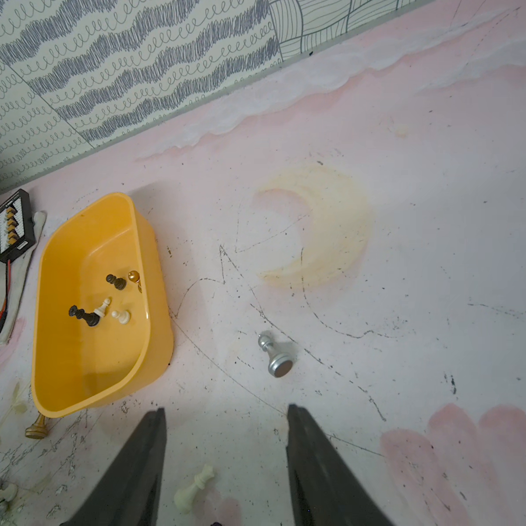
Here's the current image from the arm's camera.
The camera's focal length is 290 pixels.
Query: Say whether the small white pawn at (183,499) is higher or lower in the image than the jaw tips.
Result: Lower.
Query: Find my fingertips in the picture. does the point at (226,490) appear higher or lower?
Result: Lower.
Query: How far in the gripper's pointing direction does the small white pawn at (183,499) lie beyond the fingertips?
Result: 3 in.
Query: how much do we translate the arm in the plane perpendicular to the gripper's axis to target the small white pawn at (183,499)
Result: Left 1 in, down 8 in.
